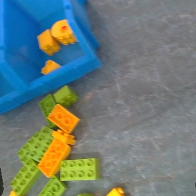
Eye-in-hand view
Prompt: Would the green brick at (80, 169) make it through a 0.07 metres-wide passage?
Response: yes

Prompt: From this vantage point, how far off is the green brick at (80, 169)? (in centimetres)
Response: approximately 31.3 centimetres

